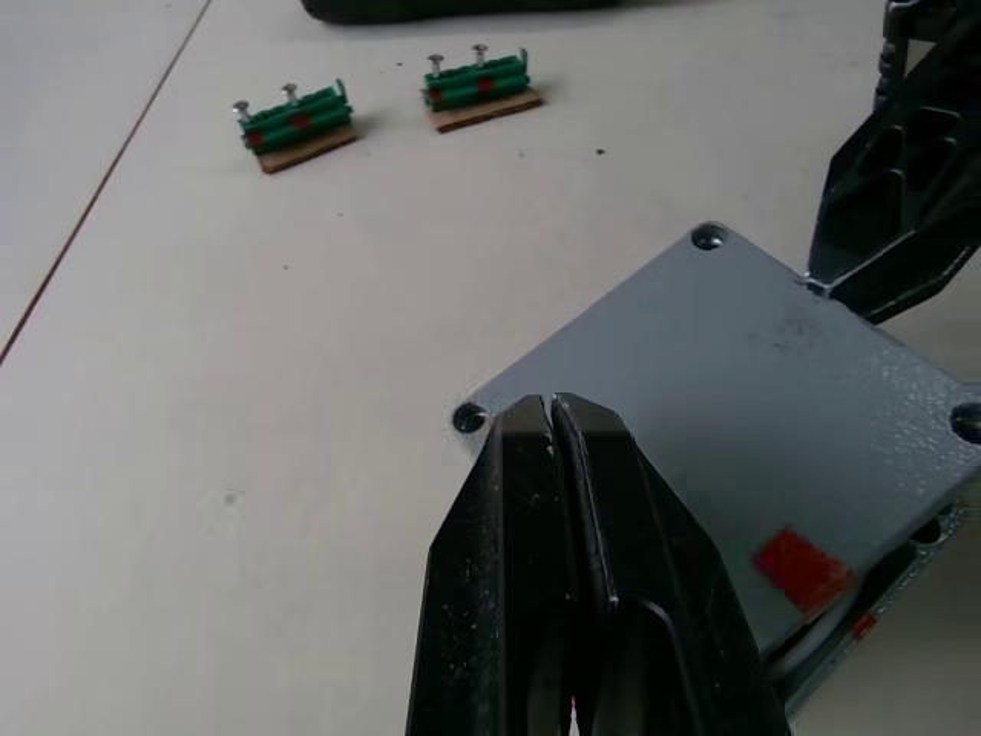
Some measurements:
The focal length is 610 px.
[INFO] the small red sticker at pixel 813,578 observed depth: 3.7 inches
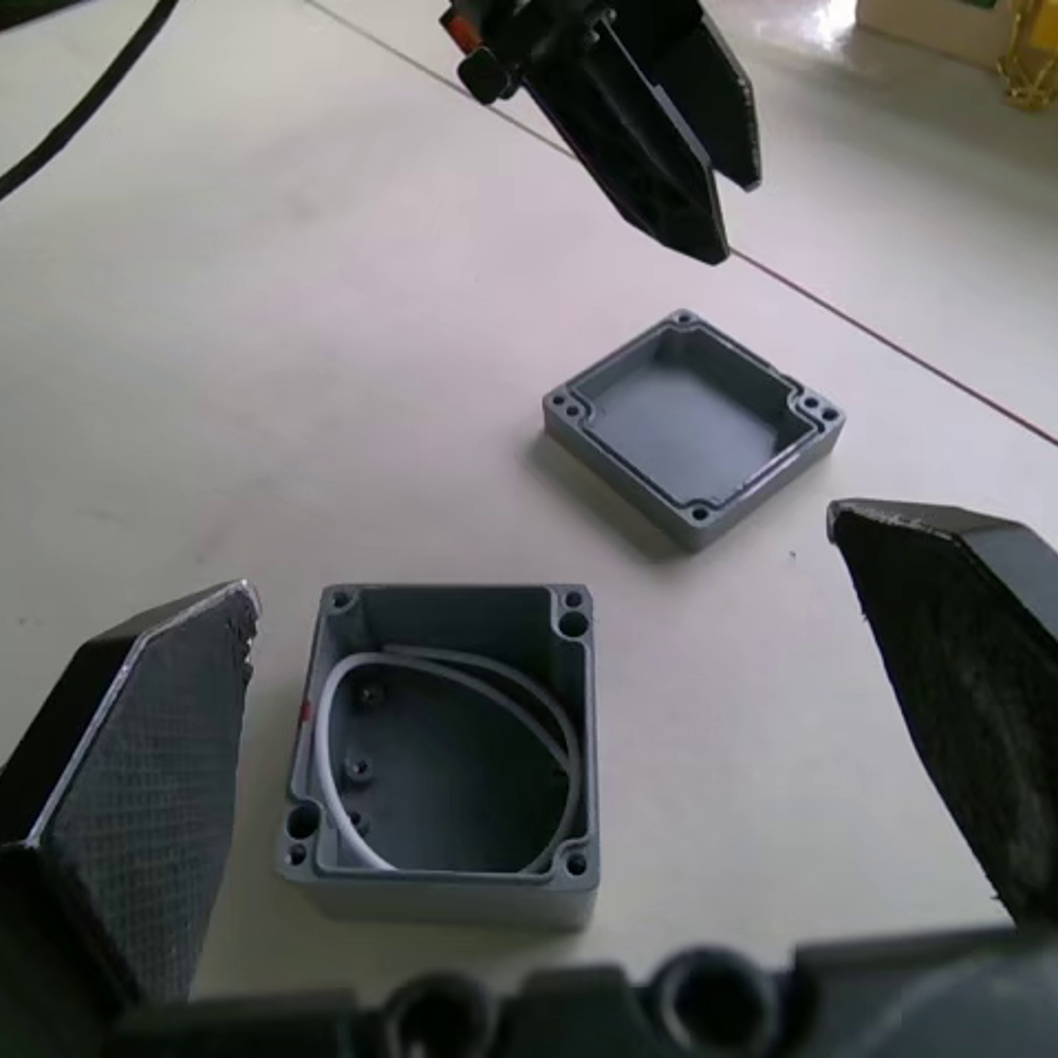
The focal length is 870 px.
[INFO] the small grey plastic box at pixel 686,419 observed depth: 11.9 inches
